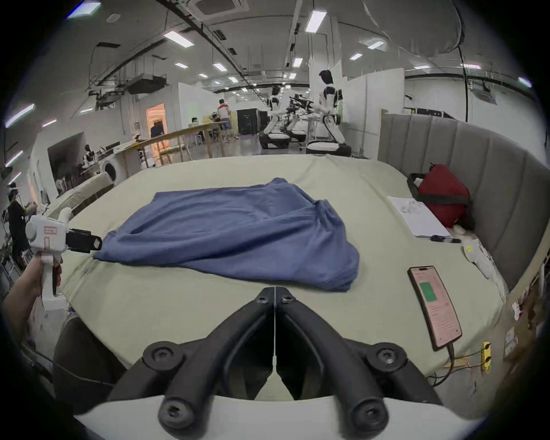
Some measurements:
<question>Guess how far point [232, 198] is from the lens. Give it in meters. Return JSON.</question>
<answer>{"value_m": 0.471}</answer>
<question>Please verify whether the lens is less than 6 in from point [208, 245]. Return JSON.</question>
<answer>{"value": false}</answer>
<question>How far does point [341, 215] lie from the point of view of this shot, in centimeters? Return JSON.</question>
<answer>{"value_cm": 38.9}</answer>
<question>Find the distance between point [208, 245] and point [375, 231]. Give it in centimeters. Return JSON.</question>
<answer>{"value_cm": 36.3}</answer>
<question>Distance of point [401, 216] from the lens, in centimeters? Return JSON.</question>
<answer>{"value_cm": 37.3}</answer>
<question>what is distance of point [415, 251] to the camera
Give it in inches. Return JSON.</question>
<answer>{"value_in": 10.5}</answer>
